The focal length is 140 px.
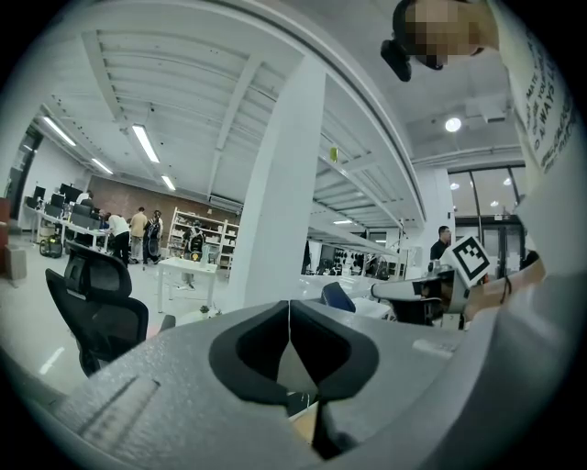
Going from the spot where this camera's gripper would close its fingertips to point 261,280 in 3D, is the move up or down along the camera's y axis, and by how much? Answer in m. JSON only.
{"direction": "down", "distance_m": 0.101}

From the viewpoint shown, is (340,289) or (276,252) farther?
(340,289)

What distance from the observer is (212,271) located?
181.1cm

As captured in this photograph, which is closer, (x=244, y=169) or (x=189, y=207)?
(x=244, y=169)

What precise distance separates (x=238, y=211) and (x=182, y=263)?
10.254ft

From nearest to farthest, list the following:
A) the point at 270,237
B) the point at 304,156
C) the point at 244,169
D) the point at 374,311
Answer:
the point at 270,237 → the point at 304,156 → the point at 374,311 → the point at 244,169

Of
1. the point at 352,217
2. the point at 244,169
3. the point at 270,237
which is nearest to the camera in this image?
the point at 270,237

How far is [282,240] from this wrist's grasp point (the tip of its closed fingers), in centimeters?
37.2

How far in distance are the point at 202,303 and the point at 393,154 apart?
12.352ft

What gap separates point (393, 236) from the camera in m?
4.234

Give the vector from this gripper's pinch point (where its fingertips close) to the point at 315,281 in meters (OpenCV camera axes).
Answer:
(0.217, 0.379, 1.076)

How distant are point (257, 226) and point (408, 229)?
5363 millimetres

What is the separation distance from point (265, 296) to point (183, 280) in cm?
344.8

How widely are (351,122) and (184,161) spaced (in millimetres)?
3449

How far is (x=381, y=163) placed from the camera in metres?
1.614

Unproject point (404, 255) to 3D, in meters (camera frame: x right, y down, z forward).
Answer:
(3.706, 0.738, 3.719)

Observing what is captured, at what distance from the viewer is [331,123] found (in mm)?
1431

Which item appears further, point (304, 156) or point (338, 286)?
point (338, 286)

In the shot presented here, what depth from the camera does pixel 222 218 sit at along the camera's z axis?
4507 mm

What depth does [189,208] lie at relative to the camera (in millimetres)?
4107

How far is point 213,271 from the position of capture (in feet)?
6.048

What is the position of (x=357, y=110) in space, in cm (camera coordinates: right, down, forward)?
(62.5, -115.1, 97.2)

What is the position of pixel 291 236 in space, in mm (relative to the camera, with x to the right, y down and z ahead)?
(2, 12, 499)

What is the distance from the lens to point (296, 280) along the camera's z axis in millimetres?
512

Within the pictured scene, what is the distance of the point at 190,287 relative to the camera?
2.581m

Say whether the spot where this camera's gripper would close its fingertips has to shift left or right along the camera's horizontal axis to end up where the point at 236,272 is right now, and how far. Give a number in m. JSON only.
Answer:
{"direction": "left", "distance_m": 0.220}

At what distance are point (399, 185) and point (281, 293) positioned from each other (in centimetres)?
264.3
